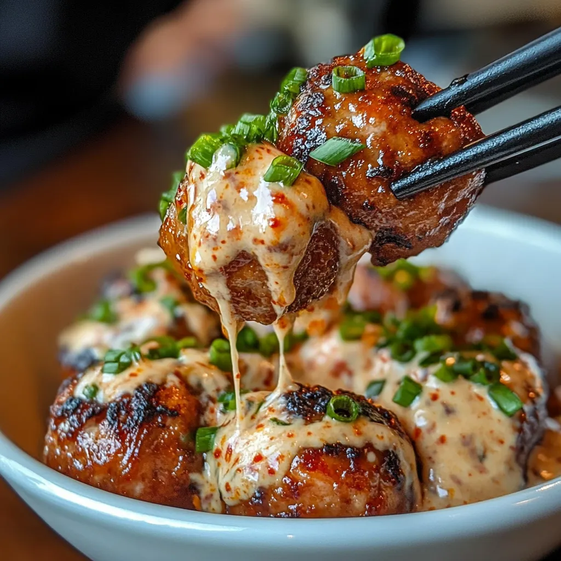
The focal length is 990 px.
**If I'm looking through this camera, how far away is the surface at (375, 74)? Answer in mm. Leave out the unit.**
189

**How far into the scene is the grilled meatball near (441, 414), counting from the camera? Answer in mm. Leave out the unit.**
209

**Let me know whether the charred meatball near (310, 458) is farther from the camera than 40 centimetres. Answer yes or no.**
No

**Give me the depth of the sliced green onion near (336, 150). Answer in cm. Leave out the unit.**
18.0

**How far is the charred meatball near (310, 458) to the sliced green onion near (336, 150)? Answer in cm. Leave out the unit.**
5.8

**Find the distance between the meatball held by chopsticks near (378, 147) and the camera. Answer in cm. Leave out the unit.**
18.1

